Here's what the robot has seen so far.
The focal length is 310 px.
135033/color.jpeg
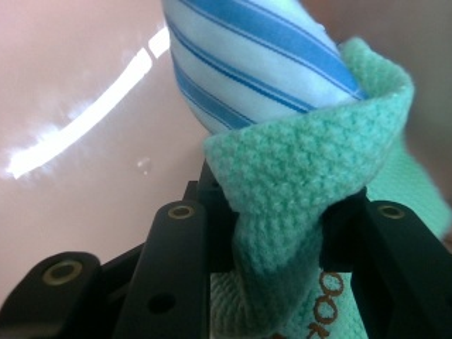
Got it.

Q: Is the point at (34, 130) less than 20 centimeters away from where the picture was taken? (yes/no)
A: Yes.
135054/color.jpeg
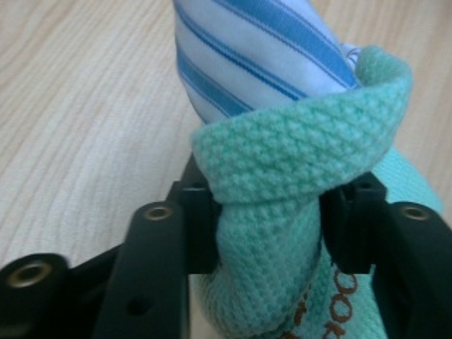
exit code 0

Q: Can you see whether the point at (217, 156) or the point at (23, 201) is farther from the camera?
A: The point at (23, 201).
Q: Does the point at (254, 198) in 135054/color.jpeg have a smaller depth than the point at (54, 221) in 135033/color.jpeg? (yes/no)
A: Yes.
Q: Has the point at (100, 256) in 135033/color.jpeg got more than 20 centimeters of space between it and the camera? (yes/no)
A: No.
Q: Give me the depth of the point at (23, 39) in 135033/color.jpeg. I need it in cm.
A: 13 centimeters.
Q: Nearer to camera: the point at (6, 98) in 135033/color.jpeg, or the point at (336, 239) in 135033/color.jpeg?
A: The point at (336, 239) in 135033/color.jpeg.
